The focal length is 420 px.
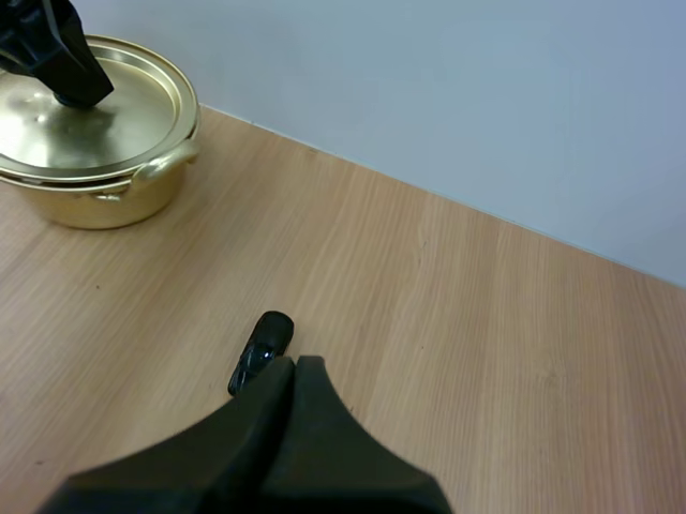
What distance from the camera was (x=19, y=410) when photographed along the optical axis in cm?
25.6

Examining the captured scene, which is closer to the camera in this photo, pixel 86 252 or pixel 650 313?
pixel 86 252

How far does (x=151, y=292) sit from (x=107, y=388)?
0.075 m

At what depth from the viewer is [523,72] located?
12.98 inches

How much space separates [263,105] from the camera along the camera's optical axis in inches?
16.94

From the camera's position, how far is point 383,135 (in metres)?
0.414

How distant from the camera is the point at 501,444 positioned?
307 mm

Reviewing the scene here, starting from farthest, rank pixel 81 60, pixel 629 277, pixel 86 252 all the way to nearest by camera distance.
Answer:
pixel 629 277
pixel 86 252
pixel 81 60

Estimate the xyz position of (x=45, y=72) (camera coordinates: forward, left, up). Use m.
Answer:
(0.269, 0.196, 0.124)

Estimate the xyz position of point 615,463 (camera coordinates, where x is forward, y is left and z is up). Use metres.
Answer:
(0.316, -0.208, -0.156)

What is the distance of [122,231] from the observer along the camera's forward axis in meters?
0.342

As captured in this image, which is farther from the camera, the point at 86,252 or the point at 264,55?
the point at 264,55

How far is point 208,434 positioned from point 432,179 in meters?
0.402

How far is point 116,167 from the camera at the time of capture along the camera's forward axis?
0.941ft

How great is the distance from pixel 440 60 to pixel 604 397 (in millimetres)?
315

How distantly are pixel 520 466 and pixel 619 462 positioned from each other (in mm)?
85

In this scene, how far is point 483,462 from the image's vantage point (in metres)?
0.297
